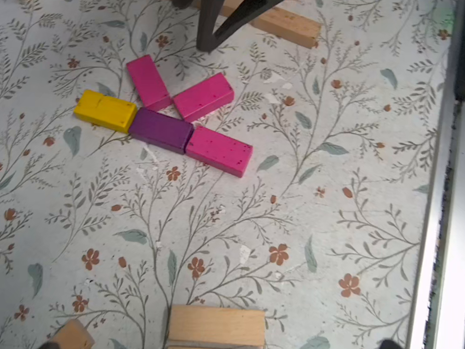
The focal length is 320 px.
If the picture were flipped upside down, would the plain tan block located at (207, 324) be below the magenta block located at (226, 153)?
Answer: no
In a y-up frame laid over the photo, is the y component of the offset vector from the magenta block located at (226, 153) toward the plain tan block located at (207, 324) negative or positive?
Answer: negative
